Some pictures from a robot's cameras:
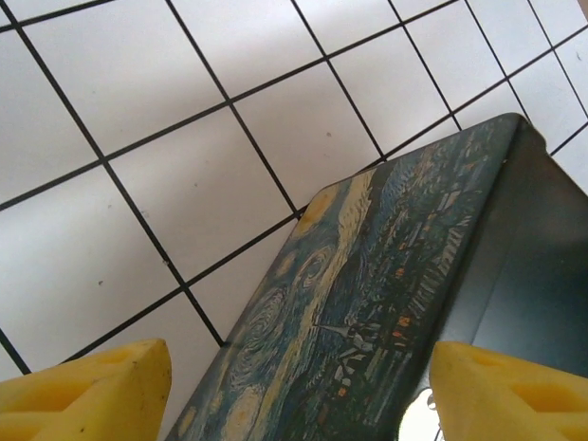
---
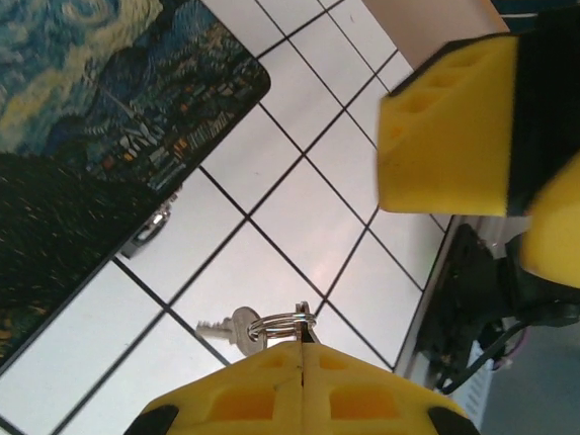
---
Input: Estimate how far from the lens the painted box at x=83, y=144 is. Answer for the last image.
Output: 0.189 meters
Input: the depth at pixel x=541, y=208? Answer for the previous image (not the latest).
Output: 0.136 meters
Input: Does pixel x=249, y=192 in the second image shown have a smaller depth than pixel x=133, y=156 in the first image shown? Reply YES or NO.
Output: NO
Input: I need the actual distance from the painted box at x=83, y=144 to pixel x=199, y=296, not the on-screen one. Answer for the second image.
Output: 0.140 meters
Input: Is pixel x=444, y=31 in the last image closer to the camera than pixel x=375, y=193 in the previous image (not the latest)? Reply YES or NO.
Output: NO
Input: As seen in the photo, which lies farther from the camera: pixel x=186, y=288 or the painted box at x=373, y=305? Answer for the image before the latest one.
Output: pixel x=186, y=288
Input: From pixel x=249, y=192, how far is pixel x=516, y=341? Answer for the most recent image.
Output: 0.402 meters
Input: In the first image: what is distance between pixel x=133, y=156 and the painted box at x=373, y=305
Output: 0.195 meters
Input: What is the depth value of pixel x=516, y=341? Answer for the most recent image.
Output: 0.502 meters
